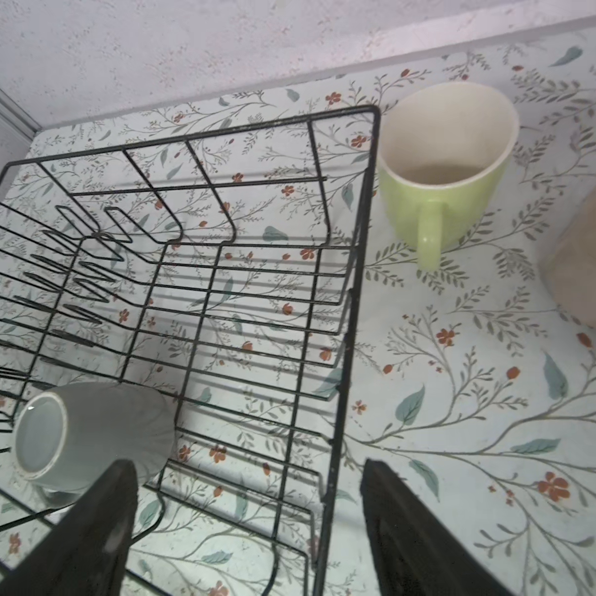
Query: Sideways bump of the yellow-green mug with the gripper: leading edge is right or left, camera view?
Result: right
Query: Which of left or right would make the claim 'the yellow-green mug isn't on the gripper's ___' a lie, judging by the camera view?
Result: right
